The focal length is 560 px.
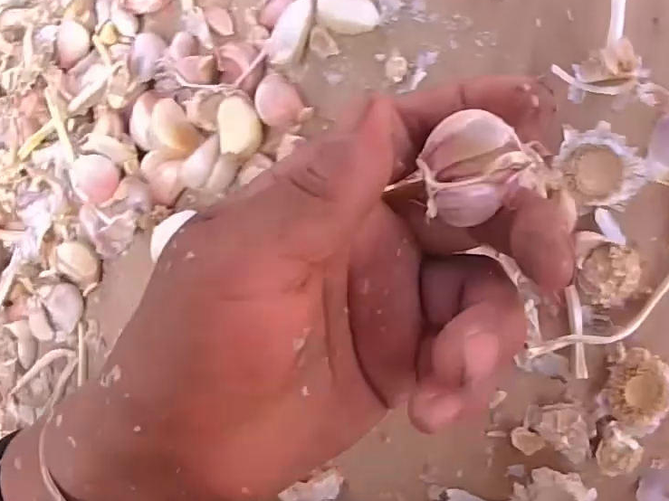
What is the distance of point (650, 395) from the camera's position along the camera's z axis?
0.160 metres

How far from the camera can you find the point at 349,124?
5.05 inches

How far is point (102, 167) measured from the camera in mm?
267

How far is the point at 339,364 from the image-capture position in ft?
0.507

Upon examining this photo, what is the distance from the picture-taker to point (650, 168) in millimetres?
166

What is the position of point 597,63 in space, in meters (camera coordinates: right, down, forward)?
(0.091, -0.071, 0.177)

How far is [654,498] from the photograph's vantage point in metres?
0.157

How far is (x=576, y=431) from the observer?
0.172 meters

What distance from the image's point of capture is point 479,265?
14.8 cm

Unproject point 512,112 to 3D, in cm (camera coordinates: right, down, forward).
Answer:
(4.4, -3.6, 13.4)

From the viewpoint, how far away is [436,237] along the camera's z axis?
0.508 ft

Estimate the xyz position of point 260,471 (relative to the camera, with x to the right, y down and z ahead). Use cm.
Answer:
(-2.2, 6.1, 14.6)
